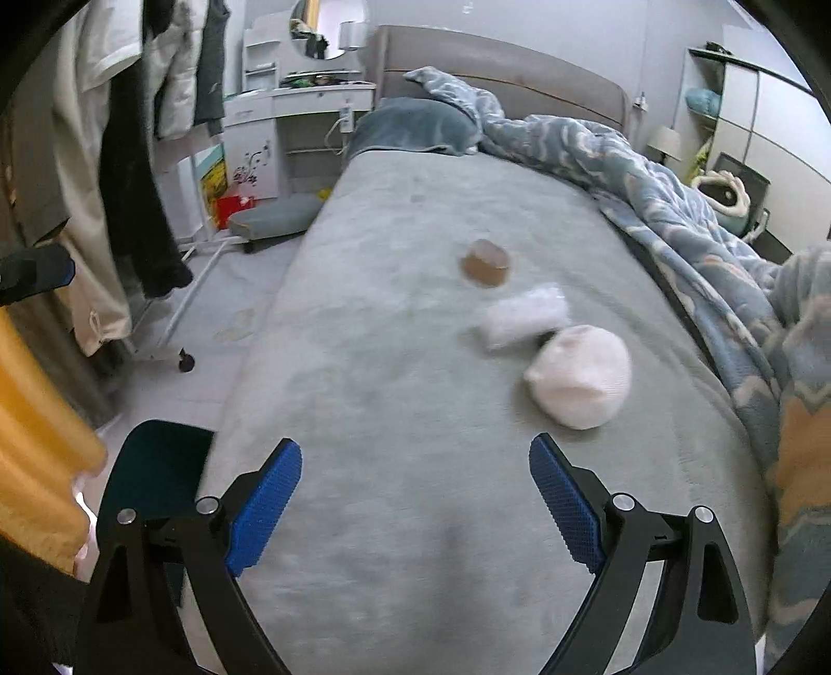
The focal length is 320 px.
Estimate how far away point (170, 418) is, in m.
0.603
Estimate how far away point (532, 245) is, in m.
0.376
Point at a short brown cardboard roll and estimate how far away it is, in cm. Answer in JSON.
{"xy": [485, 263], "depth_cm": 28.7}
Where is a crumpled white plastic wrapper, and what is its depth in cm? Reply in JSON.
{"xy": [525, 315], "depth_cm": 21.0}
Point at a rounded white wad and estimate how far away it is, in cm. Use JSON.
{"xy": [581, 374], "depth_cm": 16.6}
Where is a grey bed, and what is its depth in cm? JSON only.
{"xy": [394, 394], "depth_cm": 19.3}
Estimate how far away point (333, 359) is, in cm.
21.2
